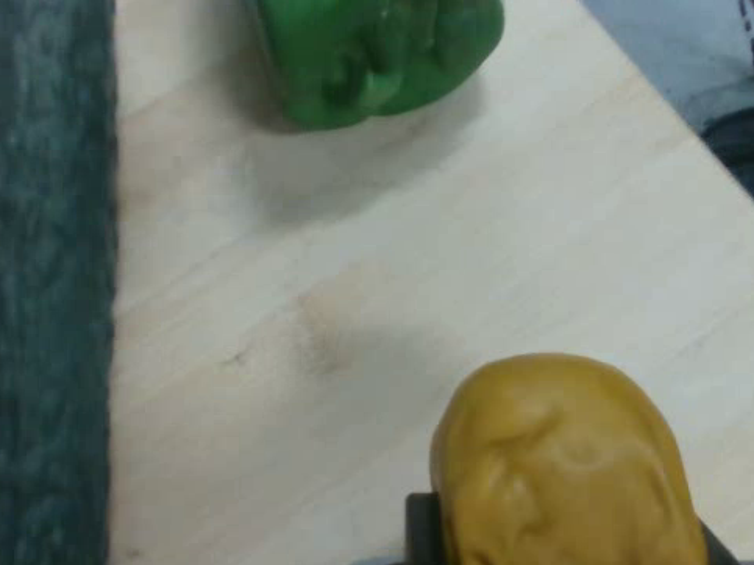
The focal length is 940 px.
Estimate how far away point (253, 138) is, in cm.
27.7
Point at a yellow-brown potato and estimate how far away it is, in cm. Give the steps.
Position in the image: (573, 520)
Edge pixels: (446, 552), (692, 506)
Apparent span = √((692 - 446)² + (552 - 506)²) = 250 px
True span ≈ 4.0 cm
Depth = focal length · true span / apparent span = 940 · 4.0 / 250 = 15.0 cm
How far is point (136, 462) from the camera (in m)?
0.251
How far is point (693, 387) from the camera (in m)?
0.260
